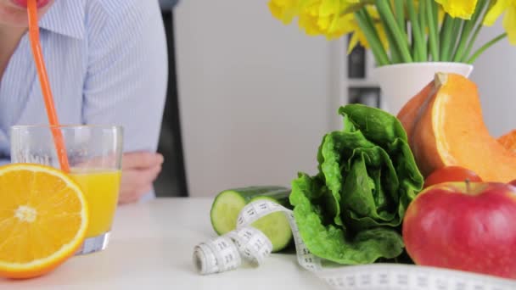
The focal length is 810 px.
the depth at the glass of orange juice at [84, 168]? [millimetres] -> ~682 millimetres
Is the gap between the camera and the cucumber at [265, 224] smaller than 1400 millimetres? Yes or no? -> yes
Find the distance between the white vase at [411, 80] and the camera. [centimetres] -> ~88.3 centimetres
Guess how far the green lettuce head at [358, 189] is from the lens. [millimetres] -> ~628 millimetres
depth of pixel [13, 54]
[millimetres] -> ~1085 millimetres
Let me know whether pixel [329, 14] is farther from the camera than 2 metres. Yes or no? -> no
